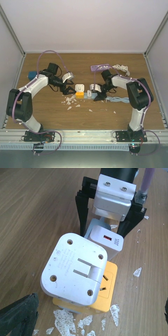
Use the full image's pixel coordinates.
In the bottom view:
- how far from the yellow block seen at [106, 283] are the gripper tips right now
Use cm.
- Roughly 6.0 centimeters.
